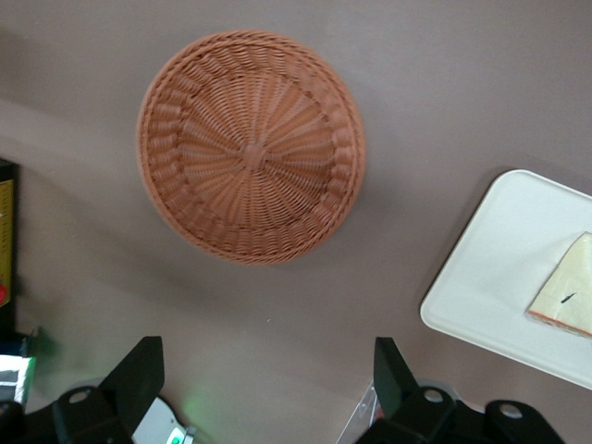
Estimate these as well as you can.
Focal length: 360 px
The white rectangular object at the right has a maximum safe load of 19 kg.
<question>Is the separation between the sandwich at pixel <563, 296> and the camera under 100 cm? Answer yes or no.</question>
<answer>Yes</answer>
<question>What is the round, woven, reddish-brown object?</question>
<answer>A wicker basket</answer>
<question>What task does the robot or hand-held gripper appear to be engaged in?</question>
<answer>The gripper appears to be about to move a food item between containers on a table.</answer>
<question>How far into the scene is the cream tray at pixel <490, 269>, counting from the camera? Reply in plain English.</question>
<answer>I'd say 52.5 cm.</answer>
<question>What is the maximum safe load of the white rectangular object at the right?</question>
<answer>19 kg</answer>
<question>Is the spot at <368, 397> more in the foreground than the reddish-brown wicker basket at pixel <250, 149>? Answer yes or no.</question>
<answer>No</answer>
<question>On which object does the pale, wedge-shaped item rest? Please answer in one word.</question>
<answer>Tray</answer>
